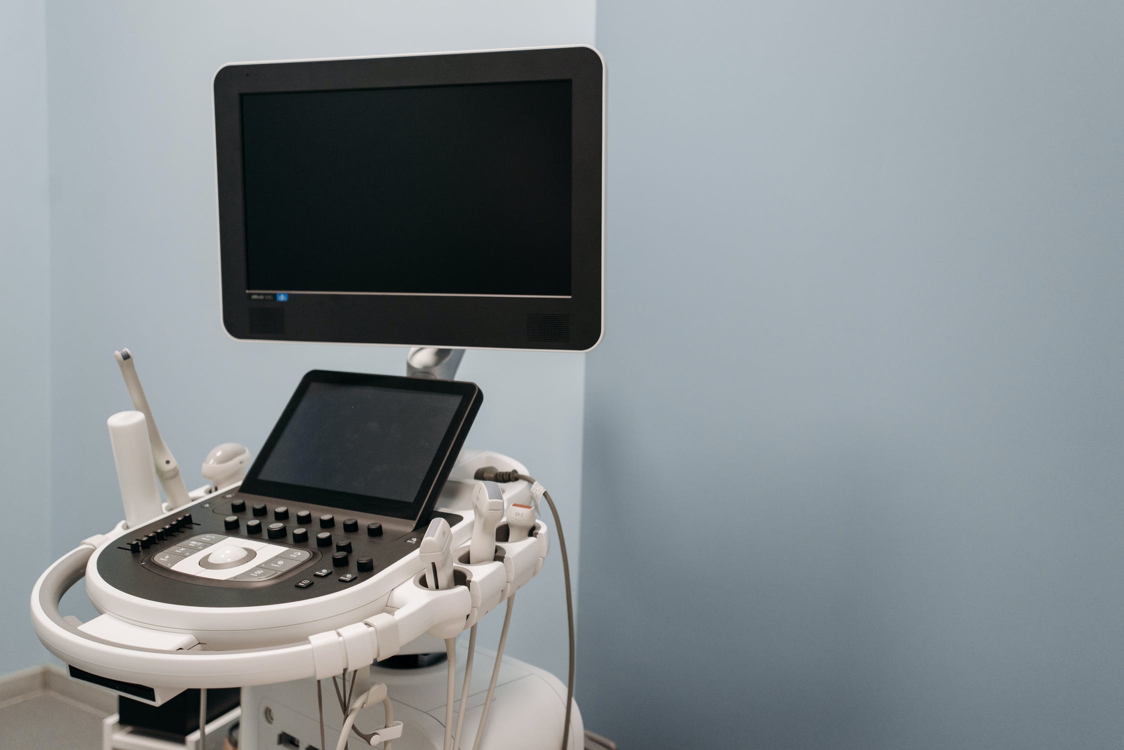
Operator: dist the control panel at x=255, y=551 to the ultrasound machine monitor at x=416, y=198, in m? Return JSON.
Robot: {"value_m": 0.57}
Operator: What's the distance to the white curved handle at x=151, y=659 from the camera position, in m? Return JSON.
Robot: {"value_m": 1.09}
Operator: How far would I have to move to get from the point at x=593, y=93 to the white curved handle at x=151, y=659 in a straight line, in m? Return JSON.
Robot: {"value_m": 0.93}
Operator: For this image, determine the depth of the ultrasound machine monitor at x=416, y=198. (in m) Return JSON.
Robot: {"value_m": 1.48}
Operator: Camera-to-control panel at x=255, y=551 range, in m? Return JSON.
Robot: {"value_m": 1.28}
